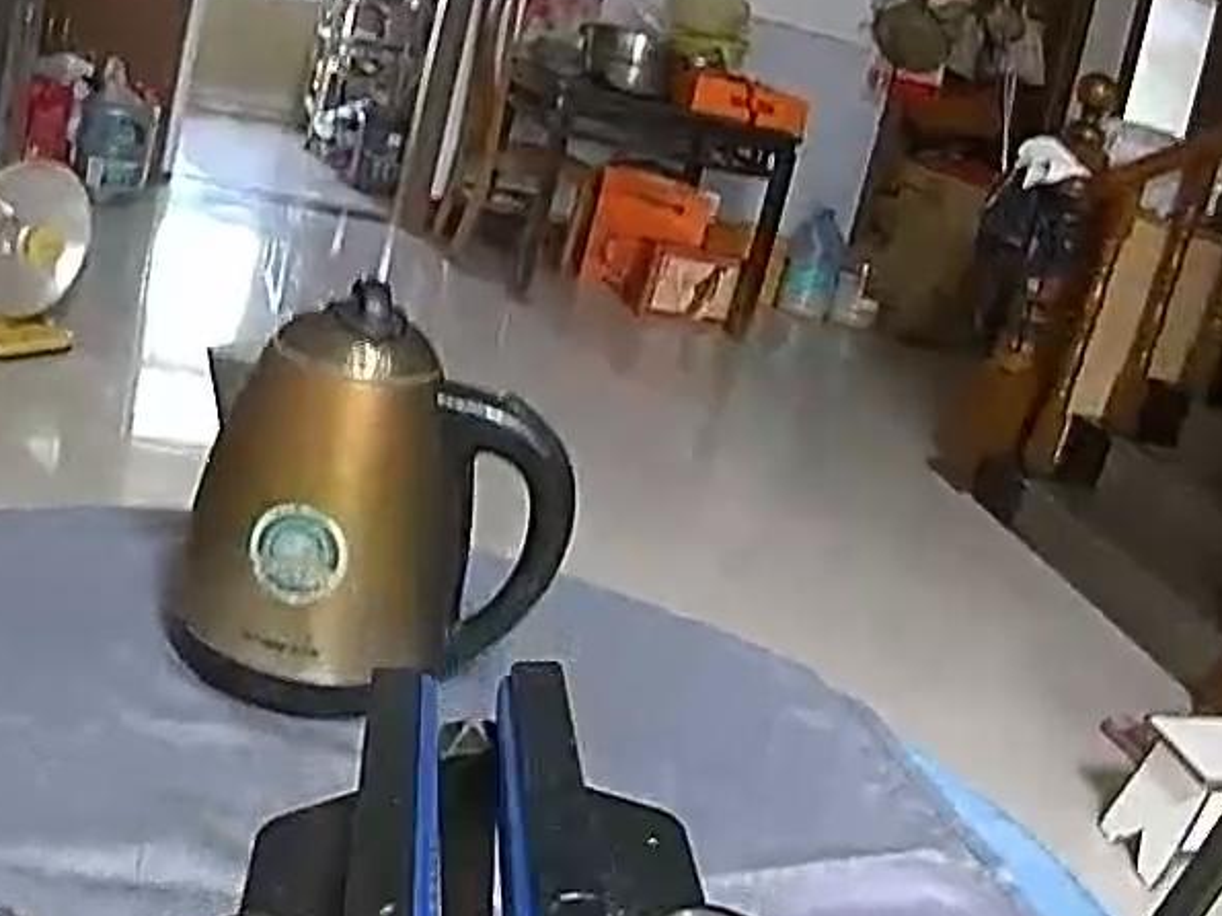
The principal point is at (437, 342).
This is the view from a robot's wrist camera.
Q1. Could you estimate the x, y, z coordinates of the kettle relative to the camera? I'd like them in inches, and the axes are x right, y down, z forward.
A1. (-1.8, 2.6, 26.4)

